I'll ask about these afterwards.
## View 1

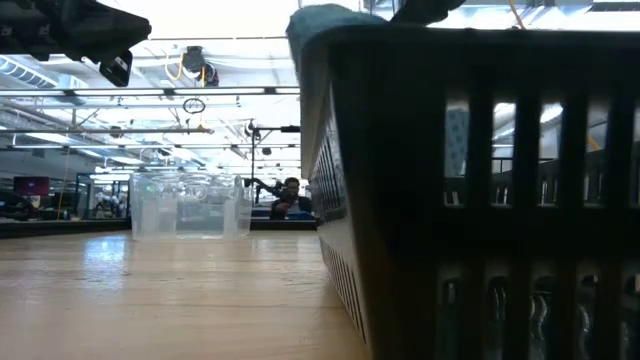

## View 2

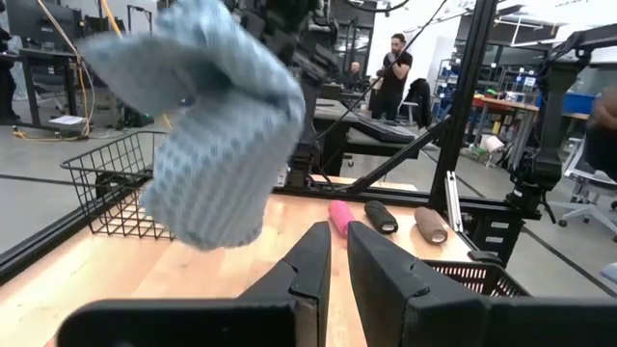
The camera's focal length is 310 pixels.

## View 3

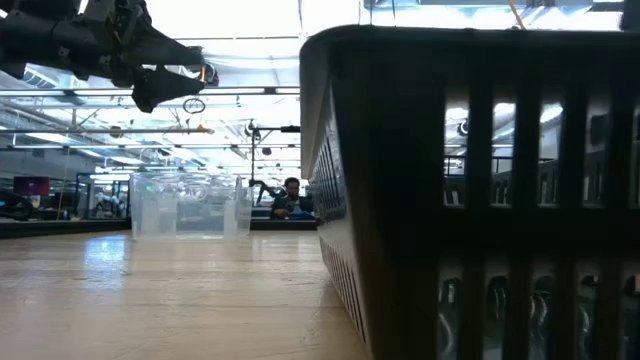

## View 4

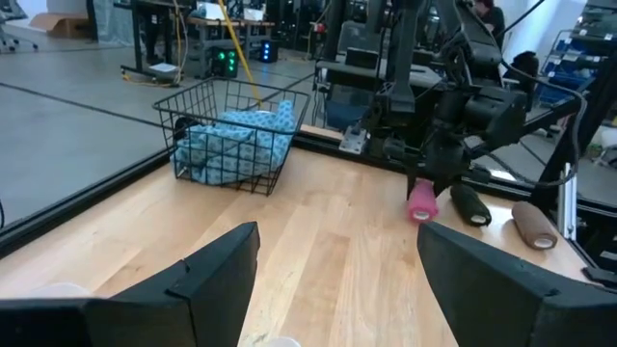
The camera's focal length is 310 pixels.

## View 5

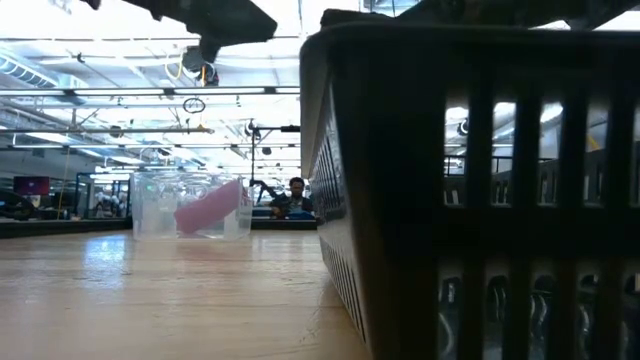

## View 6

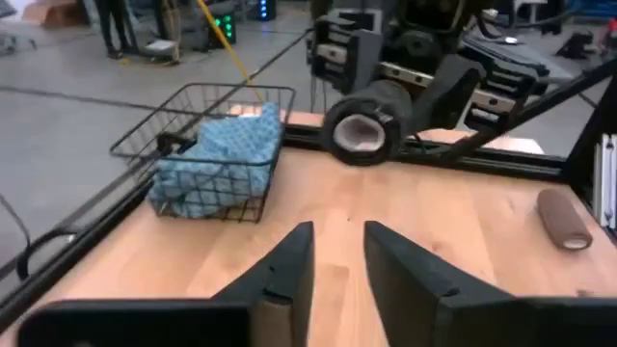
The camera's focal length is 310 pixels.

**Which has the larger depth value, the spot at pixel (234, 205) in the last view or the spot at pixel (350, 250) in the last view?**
The spot at pixel (234, 205) in the last view.

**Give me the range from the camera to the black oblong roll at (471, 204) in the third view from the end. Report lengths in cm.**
54.7 cm.

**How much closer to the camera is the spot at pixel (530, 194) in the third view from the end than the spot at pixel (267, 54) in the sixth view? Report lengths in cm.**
339.3 cm.

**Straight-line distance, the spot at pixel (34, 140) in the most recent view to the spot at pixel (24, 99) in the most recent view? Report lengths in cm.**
98.0 cm.

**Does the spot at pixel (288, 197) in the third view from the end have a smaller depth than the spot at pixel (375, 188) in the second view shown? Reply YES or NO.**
YES.

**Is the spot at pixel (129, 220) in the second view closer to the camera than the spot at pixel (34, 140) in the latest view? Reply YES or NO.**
YES.

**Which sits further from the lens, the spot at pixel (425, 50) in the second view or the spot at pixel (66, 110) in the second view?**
The spot at pixel (425, 50) in the second view.

